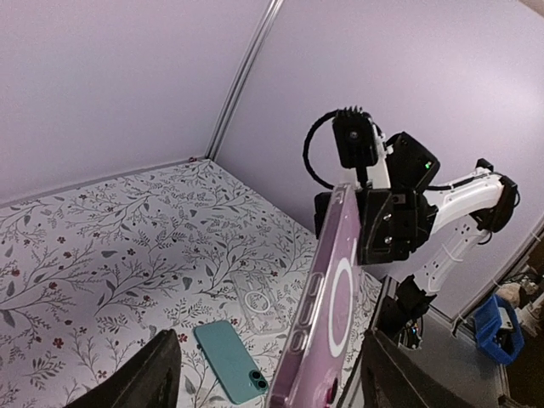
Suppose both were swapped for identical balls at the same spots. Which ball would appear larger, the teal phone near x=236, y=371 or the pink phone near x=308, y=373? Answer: the pink phone
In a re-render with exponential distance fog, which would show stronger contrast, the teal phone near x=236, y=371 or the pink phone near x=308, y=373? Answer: the pink phone
